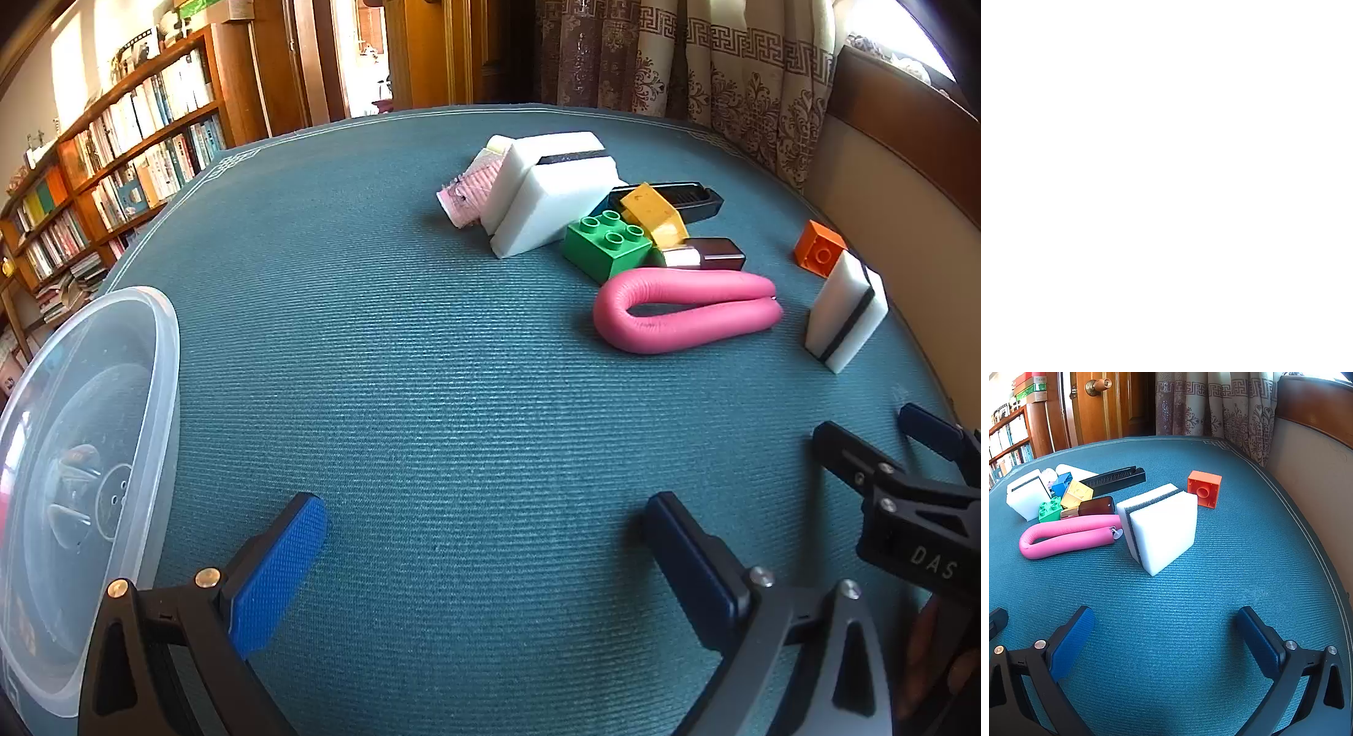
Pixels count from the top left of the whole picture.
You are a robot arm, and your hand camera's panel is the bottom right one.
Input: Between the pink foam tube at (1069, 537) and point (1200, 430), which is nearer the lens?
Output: The pink foam tube at (1069, 537)
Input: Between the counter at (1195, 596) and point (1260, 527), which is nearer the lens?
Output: The counter at (1195, 596)
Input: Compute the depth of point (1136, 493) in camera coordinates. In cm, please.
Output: 19.3cm
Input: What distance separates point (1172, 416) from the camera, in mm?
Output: 472mm
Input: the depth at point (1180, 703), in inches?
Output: 2.8in
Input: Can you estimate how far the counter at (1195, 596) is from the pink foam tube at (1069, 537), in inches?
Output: 4.4in
